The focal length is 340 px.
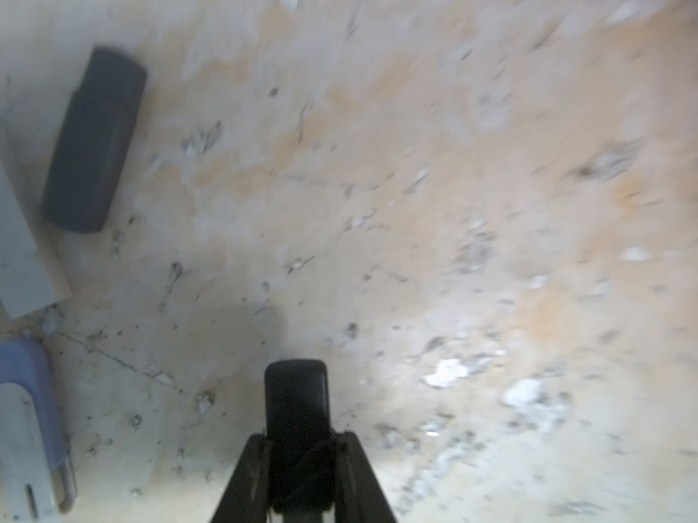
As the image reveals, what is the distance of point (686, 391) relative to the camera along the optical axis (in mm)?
133

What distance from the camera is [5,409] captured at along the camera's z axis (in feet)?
0.308

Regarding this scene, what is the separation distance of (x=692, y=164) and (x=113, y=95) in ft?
0.623

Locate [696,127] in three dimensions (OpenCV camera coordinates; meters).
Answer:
(0.115, -0.042, 0.127)

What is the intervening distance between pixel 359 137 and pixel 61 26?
0.335 ft

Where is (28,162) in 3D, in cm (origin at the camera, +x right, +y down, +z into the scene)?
(-10.6, -3.1, 9.8)

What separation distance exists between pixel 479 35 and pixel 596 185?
0.200ft

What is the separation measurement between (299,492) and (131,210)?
0.094 meters

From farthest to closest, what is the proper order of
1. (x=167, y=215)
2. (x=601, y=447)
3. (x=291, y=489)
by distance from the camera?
(x=601, y=447), (x=167, y=215), (x=291, y=489)

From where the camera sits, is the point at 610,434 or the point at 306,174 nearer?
the point at 306,174

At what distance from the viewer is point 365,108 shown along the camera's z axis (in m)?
0.112

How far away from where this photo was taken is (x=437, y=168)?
116 millimetres

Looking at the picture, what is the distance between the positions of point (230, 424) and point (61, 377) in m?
0.059

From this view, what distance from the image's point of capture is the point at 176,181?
0.105 metres

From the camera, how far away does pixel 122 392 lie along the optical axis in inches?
4.22

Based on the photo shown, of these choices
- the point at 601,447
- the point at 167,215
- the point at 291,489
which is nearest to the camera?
the point at 291,489

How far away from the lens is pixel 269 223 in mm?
110

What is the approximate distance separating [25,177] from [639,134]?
205 millimetres

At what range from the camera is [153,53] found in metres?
0.102

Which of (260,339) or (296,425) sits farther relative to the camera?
(260,339)

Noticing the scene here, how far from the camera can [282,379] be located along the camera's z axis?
0.089m

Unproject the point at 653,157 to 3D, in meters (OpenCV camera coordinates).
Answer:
(0.101, -0.033, 0.126)

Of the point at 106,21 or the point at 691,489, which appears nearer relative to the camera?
the point at 106,21
